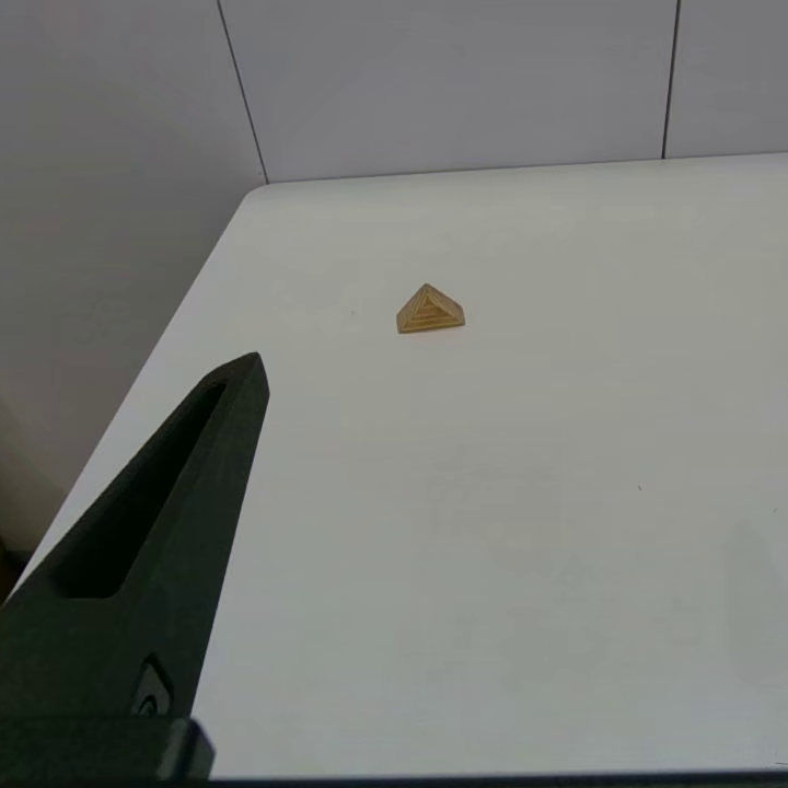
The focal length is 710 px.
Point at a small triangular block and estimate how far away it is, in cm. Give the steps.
Position in the image: (431, 310)
Edge pixels: (399, 311), (457, 303)
Size in the image = √((457 - 399)² + (311 - 303)²) = 59 px
Actual size ≈ 4.3 cm
Depth = focal length · actual size / size in the image = 710 · 4.3 / 59 = 51.7 cm
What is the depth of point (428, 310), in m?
0.50
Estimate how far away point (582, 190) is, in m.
0.66
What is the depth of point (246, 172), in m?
0.71
